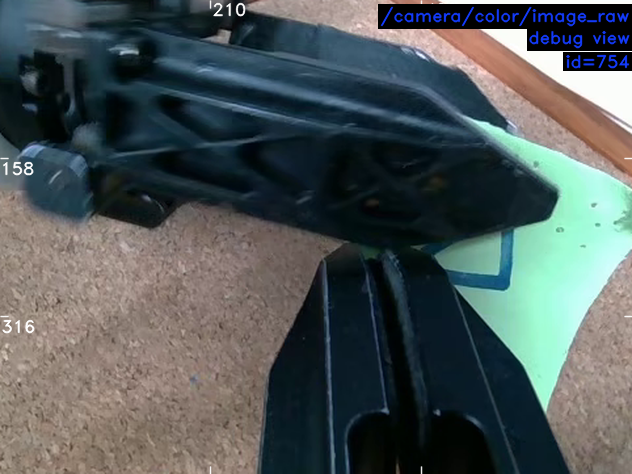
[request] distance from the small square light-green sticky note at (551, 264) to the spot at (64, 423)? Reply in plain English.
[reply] That's roughly 126 millimetres.
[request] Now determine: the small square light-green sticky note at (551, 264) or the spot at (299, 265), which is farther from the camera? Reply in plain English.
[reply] The spot at (299, 265) lies farther out.
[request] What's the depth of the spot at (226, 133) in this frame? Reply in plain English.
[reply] It's 88 millimetres away.
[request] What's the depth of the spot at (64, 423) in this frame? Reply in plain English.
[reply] Looks like 137 millimetres.
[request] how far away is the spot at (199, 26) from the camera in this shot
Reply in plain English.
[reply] It's 97 millimetres away.
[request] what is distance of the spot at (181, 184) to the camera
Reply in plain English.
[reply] Depth: 95 millimetres.
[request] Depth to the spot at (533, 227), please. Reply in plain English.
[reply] The spot at (533, 227) sits about 100 millimetres away.
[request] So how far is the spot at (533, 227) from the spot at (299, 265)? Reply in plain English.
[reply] Close to 84 millimetres.
